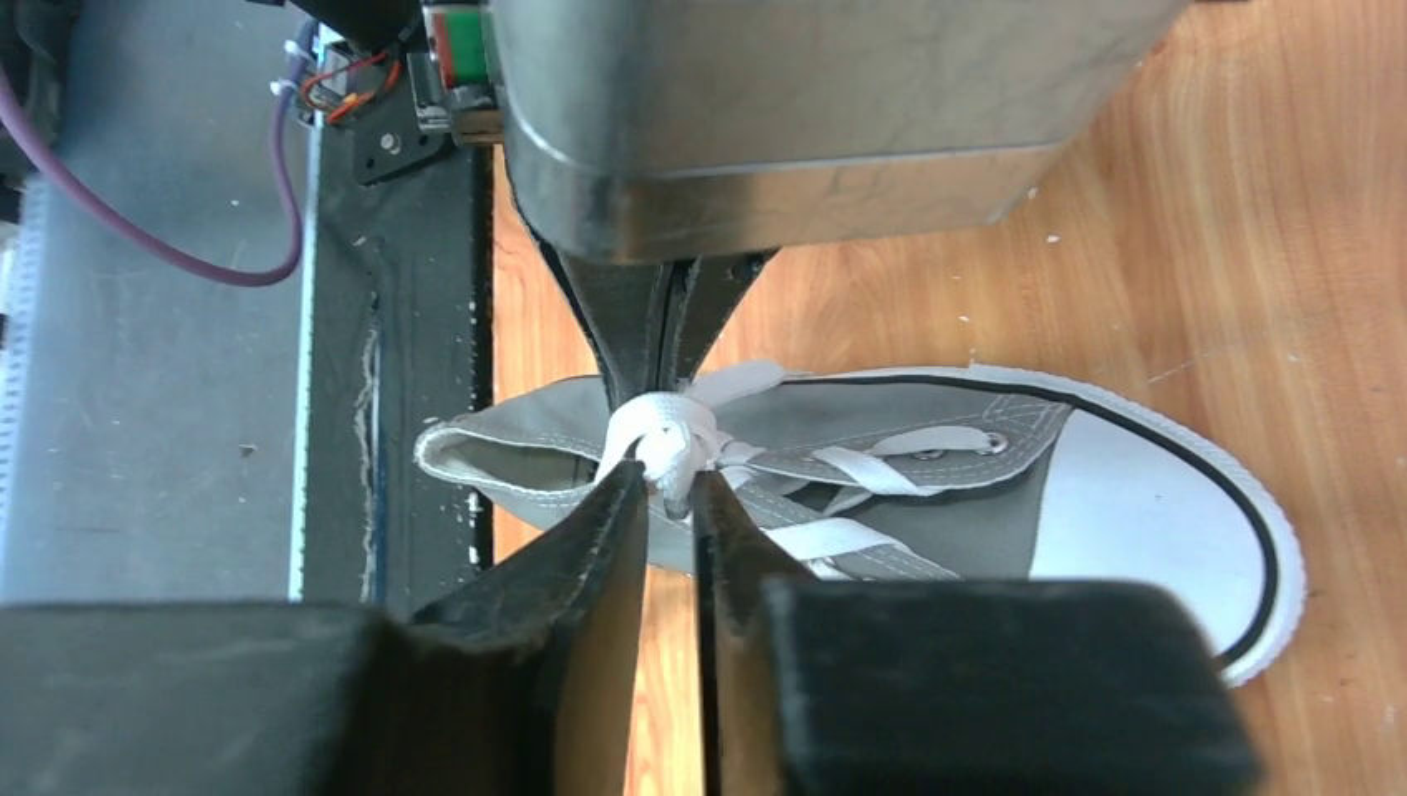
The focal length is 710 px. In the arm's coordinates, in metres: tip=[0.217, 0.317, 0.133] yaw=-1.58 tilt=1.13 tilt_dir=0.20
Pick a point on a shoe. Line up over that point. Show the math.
Shoe: pixel (979, 471)
Where the gripper would land: (767, 496)
Gap right in the image: about 0.057 m
Gap up in the image: about 0.005 m
Image right, in the arm's axes = (cos(yaw), sin(yaw)) = (cos(-1.58), sin(-1.58)) = (-0.009, -1.000)
Image up, in the arm's axes = (-sin(yaw), cos(yaw)) = (1.000, -0.009)
Move = gap right * image right + gap up * image up = 0.057 * (-0.009, -1.000) + 0.005 * (1.000, -0.009) = (0.004, -0.057) m
Target = tip + move = (0.217, 0.317) + (0.004, -0.057) = (0.221, 0.260) m
Distance to move = sqrt(0.004^2 + (-0.057)^2) = 0.057 m
Lined up before the move (within 0.02 m)? 0.057 >= 0.02, so no
